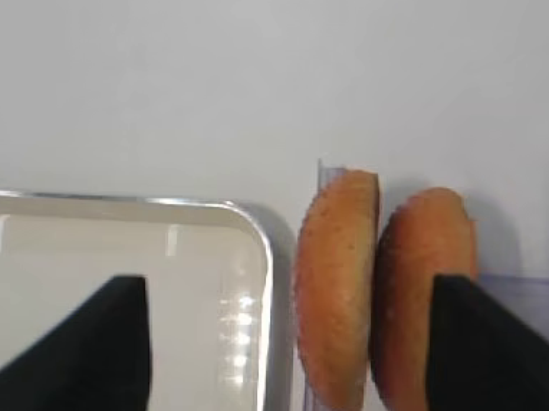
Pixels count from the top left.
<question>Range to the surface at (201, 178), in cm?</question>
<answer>The camera is 36.7 cm from the surface at (201, 178).</answer>
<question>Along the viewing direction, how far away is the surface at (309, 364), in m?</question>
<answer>Looks like 0.249 m.</answer>
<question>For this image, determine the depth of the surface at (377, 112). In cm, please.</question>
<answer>34.8 cm from the camera.</answer>
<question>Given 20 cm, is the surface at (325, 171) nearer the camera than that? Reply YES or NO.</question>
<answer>NO</answer>
